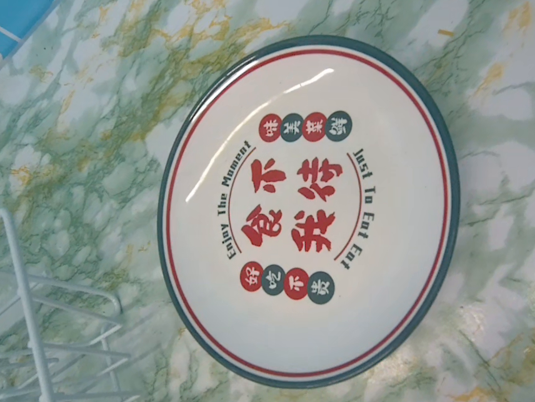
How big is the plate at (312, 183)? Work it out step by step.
True span: about 19.5 cm
Edges: (298, 387), (320, 36)
Span in pixels = sqrt((320 - 298)^2 + (387 - 36)^2) = 352 px
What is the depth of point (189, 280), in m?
0.28
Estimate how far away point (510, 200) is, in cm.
22.0
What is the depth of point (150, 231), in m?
0.33
